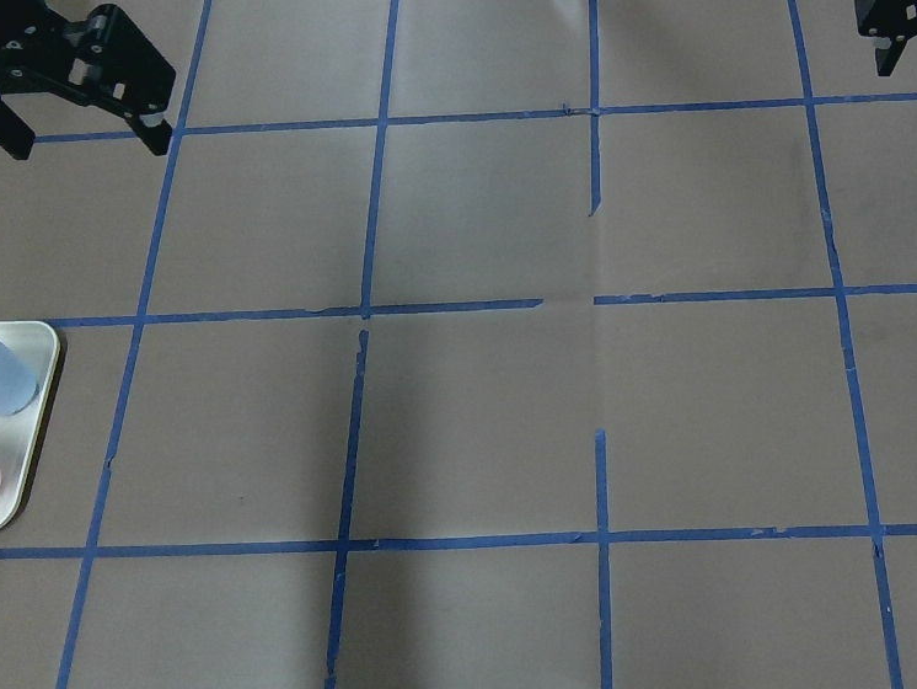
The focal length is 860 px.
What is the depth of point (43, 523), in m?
0.820
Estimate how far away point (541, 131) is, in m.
0.981
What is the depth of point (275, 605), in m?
0.774
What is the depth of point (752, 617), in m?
0.749
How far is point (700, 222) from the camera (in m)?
0.914
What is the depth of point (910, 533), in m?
0.772
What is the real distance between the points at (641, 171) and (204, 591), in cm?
60.1
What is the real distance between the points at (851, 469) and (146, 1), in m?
1.013
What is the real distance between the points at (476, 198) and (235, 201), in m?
0.271
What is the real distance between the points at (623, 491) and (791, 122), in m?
0.454
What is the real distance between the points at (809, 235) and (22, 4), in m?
0.707
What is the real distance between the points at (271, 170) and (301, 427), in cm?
31.4
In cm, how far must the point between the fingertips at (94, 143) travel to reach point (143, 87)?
9.6
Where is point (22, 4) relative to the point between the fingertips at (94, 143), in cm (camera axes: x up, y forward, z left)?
4.7, -11.4, -2.9
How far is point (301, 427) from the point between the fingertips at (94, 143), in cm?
37.6
